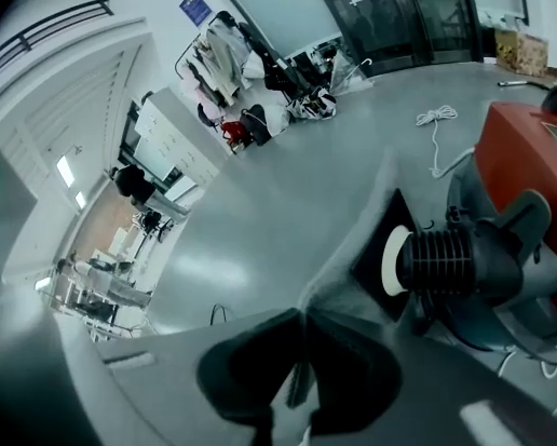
1. Is the spot at pixel (337, 130) nearer the camera than the spot at pixel (416, 109), or is it the reverse? Tell me briefly.
The spot at pixel (416, 109), by the look of it.
2. Is the spot at pixel (312, 152) nearer the camera than the spot at pixel (201, 153), or is it the reverse? Tell me briefly.
The spot at pixel (312, 152), by the look of it.
3. Is the spot at pixel (186, 177) nearer the camera than the spot at pixel (193, 98), or is it the reverse? Tell me briefly.
The spot at pixel (193, 98), by the look of it.
4. Are the camera and the spot at pixel (246, 238) separated by more than 0.56 m? Yes or no?
Yes
5. Find the distance between the spot at pixel (201, 153) and the spot at pixel (246, 238). Round it. Tell me briefly.
Estimated: 2.24 m.
